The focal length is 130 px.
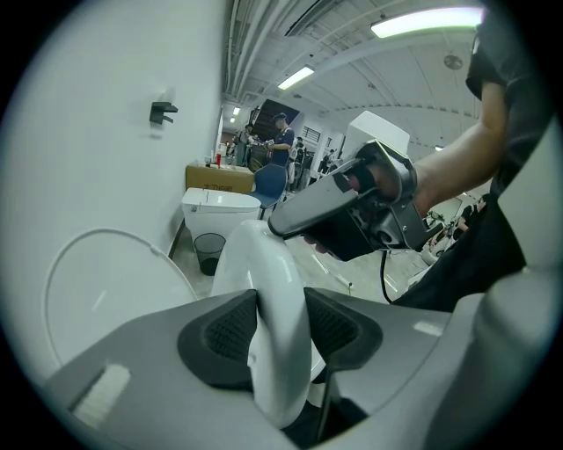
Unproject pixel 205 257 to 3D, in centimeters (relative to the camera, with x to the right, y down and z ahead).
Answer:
(-54.1, 23.2, 84.3)

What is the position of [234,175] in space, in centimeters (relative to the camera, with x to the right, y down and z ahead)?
(-57.7, -58.5, 148.9)

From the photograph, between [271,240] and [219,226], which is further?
[219,226]

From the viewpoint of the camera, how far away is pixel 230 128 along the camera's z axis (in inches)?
154.70

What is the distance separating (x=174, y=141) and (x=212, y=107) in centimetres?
212.9

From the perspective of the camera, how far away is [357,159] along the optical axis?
103 millimetres

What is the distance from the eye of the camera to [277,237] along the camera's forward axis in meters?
0.11

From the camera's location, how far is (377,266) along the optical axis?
5.373 ft

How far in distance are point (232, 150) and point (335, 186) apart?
495.7 cm

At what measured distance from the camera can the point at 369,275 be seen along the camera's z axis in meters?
1.43

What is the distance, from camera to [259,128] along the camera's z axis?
4031 mm

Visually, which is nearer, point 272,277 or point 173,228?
point 272,277

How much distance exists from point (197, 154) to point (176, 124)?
1102 millimetres

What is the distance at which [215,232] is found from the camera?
1.03m

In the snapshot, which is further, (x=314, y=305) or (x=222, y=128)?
(x=222, y=128)

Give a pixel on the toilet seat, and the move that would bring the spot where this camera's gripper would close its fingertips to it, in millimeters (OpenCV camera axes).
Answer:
[265, 264], offset (-22, -21, -9)

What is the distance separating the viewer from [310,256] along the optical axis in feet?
4.90

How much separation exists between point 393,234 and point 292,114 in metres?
5.34
